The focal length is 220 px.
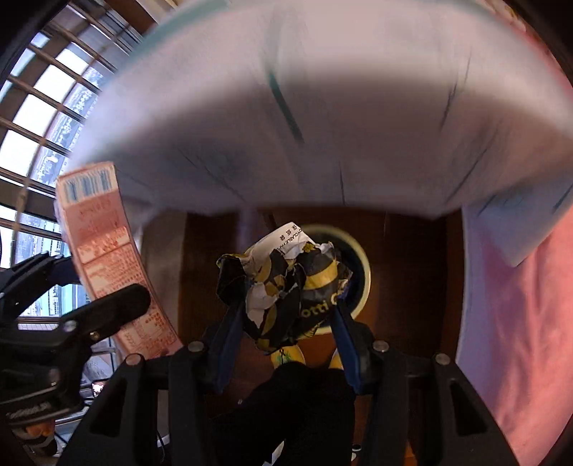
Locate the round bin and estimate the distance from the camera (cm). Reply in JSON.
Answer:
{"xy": [362, 258], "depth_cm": 44.9}

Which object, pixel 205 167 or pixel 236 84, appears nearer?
pixel 236 84

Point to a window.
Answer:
(39, 118)

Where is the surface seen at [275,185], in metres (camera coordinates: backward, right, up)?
(-0.189, -0.011, 0.054)

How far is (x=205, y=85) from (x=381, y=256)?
681mm

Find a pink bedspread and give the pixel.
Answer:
[519,323]

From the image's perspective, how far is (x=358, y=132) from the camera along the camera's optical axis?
10.6cm

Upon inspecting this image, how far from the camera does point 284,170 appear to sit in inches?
6.25

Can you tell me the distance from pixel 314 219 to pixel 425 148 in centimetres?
62.9

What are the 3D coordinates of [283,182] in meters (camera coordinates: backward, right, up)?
(-0.183, -0.004, 0.054)

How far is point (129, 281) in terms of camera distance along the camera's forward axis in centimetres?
9.4

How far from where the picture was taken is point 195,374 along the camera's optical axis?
0.064 m

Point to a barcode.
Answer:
(88,184)

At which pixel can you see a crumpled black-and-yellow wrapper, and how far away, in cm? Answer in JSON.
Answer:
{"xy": [287, 287], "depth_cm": 10.9}

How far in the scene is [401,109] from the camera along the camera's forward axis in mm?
82

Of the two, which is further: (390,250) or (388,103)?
(390,250)

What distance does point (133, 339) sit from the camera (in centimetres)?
8.8

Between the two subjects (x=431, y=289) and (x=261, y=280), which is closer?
(x=261, y=280)

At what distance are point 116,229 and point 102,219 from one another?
0.033 feet

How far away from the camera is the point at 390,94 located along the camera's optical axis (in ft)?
0.247

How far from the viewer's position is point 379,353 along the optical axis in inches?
2.74

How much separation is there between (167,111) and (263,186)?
11.1 cm
